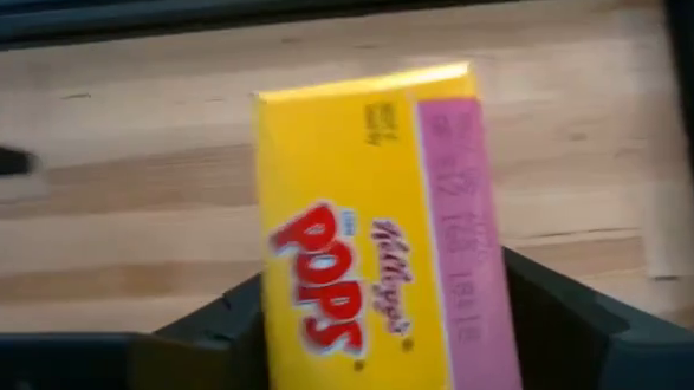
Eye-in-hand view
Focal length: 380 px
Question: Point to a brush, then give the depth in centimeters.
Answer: No brush in view, so I can't say.

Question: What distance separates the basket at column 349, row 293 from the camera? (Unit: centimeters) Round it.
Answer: I can't spot any basket.

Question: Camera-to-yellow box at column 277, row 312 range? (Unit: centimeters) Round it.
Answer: ~7 cm

